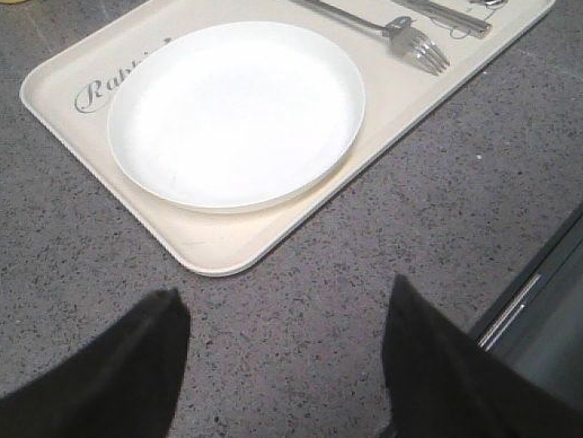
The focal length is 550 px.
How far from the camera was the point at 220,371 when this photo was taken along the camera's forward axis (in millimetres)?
304

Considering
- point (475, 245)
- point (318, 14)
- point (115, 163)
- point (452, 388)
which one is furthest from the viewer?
point (318, 14)

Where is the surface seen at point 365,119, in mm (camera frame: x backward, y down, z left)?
(-395, -72, -53)

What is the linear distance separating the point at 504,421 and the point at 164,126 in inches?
14.51

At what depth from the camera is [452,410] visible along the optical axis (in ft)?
0.29

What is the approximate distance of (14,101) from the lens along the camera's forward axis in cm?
44.8

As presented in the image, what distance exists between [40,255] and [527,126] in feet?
1.10

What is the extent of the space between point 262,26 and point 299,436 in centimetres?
30.7

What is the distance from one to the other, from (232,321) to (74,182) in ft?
0.54

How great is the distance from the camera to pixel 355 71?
15.68 inches

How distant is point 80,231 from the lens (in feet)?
1.20

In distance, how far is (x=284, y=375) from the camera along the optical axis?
300 millimetres

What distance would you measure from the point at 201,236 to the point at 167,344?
247 millimetres

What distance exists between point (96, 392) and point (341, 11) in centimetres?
43.8

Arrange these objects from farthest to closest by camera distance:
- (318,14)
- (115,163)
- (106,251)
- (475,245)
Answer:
(318,14) > (115,163) > (106,251) > (475,245)

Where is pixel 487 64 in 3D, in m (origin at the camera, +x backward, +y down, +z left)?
(-0.416, -0.116, -0.147)

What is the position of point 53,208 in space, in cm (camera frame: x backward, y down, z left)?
(-38.0, -0.7, 16.3)

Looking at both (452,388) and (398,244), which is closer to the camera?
(452,388)

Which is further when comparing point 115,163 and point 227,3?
point 227,3

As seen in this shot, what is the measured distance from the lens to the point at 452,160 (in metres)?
0.37

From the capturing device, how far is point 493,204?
348 millimetres

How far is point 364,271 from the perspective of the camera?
330mm
